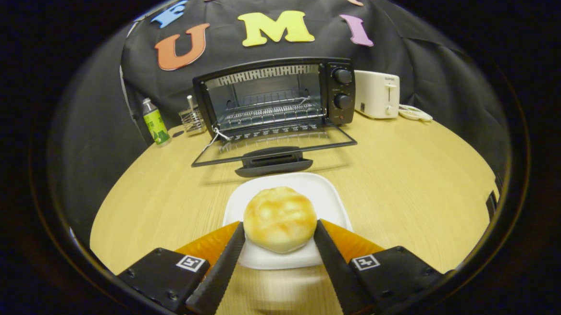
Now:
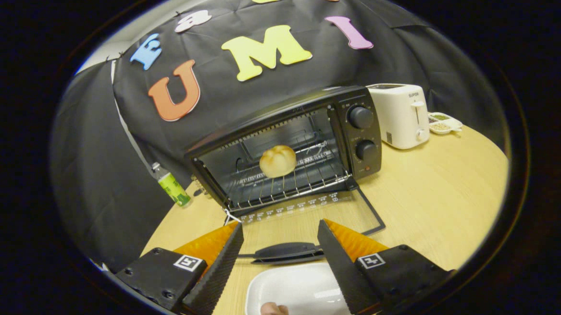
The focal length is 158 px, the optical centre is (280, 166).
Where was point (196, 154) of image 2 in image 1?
[203, 78]
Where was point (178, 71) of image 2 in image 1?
[191, 31]
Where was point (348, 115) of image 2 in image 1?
[333, 72]
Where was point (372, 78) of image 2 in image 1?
[361, 68]
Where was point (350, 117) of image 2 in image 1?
[334, 74]
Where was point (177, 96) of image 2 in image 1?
[181, 50]
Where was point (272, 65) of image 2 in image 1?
[277, 39]
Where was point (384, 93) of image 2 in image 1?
[365, 72]
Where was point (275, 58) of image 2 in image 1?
[281, 34]
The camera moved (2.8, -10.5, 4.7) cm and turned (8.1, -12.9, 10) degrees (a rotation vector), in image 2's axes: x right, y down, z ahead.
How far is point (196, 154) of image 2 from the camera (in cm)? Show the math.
Match in image 1: (203, 78)
Lens distortion: too large to triangulate
Depth ≈ 22.6 cm
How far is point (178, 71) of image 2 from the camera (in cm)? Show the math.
Match in image 1: (191, 31)
Lens distortion: too large to triangulate
Depth ≈ 48.5 cm
